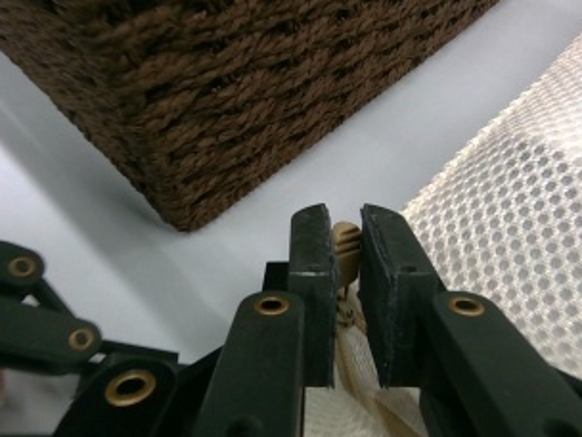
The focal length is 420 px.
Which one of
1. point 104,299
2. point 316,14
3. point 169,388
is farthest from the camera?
point 104,299

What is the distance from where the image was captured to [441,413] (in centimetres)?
6.0

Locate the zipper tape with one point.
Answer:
(355, 367)

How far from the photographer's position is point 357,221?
162 millimetres

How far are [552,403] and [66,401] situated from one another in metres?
0.139

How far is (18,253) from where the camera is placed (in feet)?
0.332

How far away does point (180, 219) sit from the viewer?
0.491ft

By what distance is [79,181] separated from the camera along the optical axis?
0.174 metres

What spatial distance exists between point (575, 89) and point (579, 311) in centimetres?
7.6

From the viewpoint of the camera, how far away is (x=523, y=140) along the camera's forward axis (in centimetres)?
11.9

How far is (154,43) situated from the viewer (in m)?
0.099

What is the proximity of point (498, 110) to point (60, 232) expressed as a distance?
0.638ft

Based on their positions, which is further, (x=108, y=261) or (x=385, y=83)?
(x=385, y=83)

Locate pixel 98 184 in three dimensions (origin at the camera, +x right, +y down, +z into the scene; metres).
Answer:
(-0.078, -0.014, 0.173)

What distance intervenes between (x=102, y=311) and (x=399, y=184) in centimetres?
12.2

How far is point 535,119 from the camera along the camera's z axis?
0.124m

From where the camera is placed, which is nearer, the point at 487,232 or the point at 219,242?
the point at 487,232

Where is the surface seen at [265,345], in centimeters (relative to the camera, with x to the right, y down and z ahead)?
(-0.4, 1.8, 5.9)
